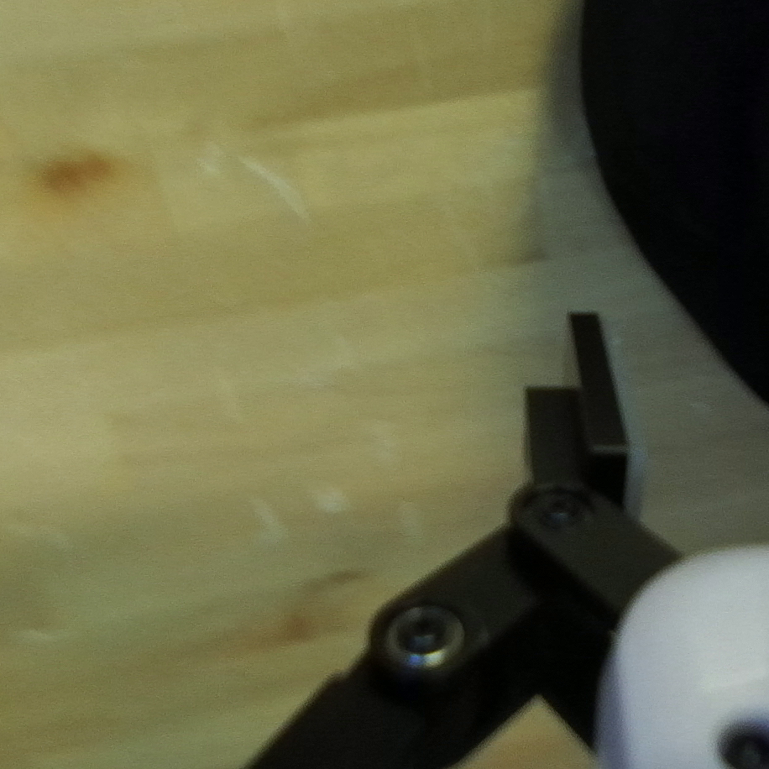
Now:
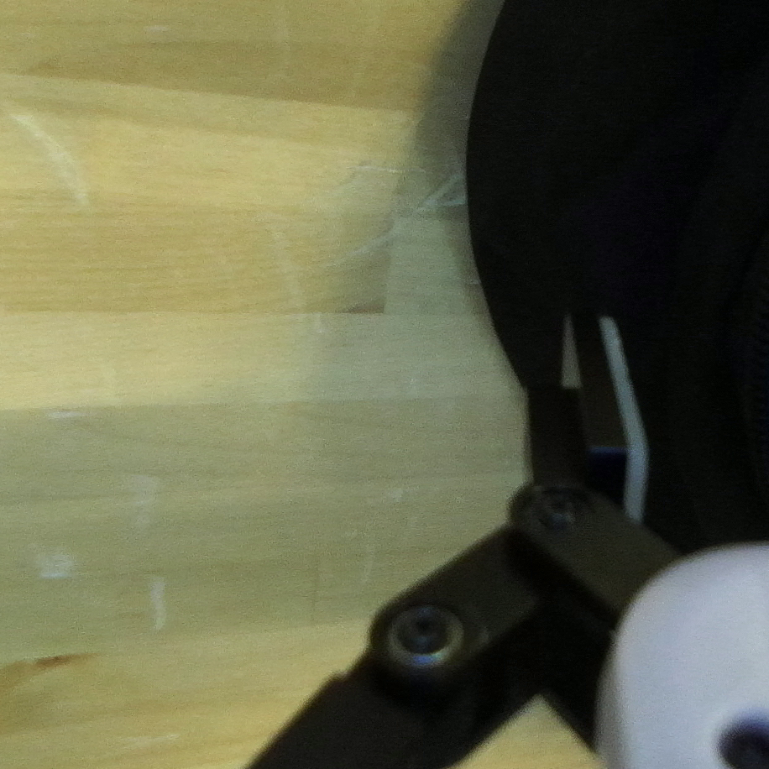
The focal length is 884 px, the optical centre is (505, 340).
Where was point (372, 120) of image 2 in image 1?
[504, 102]
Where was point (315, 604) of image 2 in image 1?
hidden
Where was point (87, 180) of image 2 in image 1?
[302, 200]
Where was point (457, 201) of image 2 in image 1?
[587, 152]
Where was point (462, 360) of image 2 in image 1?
[617, 288]
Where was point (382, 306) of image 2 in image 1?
[543, 253]
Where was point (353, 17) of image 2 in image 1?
[471, 26]
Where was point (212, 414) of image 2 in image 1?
[424, 365]
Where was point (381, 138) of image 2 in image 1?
[514, 114]
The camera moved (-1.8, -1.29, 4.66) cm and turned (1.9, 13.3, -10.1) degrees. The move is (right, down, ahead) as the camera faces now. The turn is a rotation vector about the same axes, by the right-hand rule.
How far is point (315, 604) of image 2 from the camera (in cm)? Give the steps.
In image 1: hidden, so can't triangulate
Estimated depth ≈ 28.2 cm
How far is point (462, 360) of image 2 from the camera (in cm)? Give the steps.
In image 1: (617, 288)
Lens distortion: small
Without the rotation = (617, 288) rotated by (-1.9, -13.3, 10.1) degrees = (417, 320)
Disparity in x = 417 − 462 = -45 px
Pixels from centre = 417 − 505 = -88 px
Depth = (focal length × move right − pixels from centre × move ahead) / disparity = (884 × (-1.8) − (-88) × 4.66) / (-45) = (-1591.2 − (-410.08)) / (-45) = -1181.12 / (-45) = 26.2 cm
